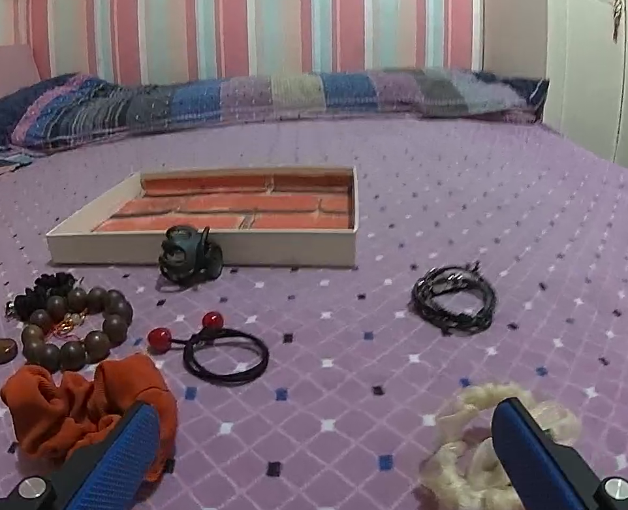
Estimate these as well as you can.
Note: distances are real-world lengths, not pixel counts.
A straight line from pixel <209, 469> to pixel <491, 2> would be 207.1 centimetres long.
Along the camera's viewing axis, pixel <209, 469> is 17.2 centimetres out.
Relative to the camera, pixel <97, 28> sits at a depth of 158.2 centimetres.
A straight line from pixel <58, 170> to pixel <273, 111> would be 66.0 centimetres long.
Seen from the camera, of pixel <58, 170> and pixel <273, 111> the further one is pixel <273, 111>.
